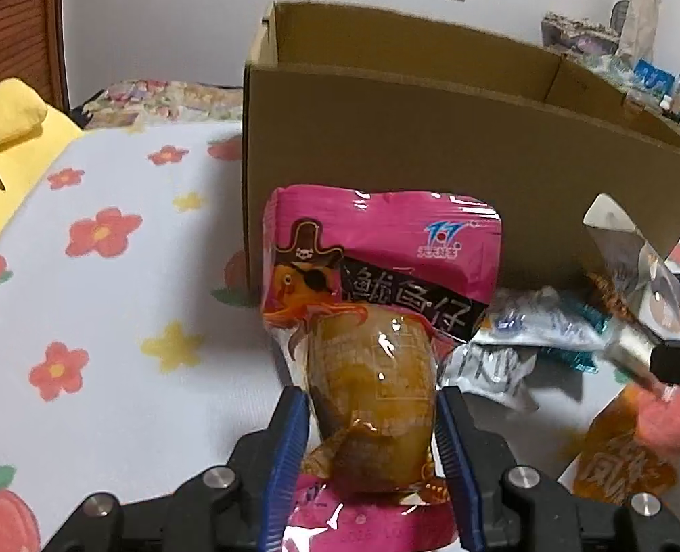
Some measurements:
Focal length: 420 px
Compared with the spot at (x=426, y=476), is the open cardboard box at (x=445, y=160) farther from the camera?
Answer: yes
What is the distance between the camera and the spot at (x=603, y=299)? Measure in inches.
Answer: 8.8 inches
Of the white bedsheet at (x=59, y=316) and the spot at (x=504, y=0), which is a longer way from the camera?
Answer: the spot at (x=504, y=0)
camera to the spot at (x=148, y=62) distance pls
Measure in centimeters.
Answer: 171.5 centimeters
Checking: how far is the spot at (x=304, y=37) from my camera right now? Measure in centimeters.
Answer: 32.3 centimeters
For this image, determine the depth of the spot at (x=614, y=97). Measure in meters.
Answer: 0.286 meters
